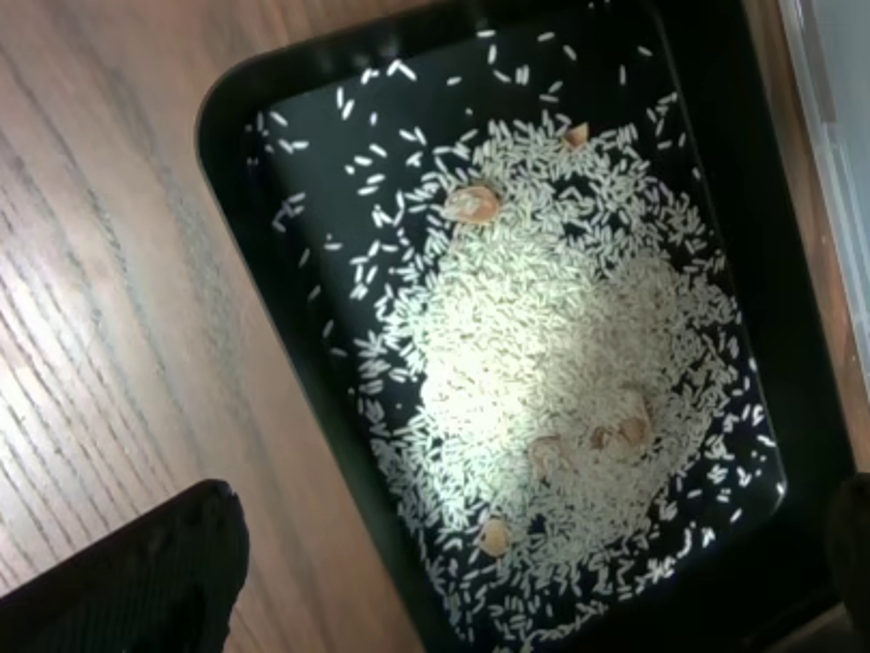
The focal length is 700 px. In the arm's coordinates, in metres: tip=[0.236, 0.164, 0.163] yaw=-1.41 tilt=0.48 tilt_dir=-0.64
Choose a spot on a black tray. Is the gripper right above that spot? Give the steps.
Black tray: pixel (737, 596)
Where the gripper would land: (366, 300)
Offset right in the picture: about 0.164 m
Offset up in the picture: about -0.145 m
Picture right, in the arm's axes = (cos(yaw), sin(yaw)) = (cos(-1.41), sin(-1.41)) = (0.160, -0.987)
Picture up, in the arm's axes = (-sin(yaw), cos(yaw)) = (0.987, 0.160)
Move = offset right * picture right + offset up * picture up = 0.164 * (0.160, -0.987) + (-0.145) * (0.987, 0.160) = (-0.117, -0.185) m
Goal = tip + move = (0.236, 0.164) + (-0.117, -0.185) = (0.119, -0.021) m
Distance to move = sqrt((-0.117)^2 + (-0.185)^2) = 0.219 m
Lined up (within 0.02 m)? 0.219 >= 0.02, so no
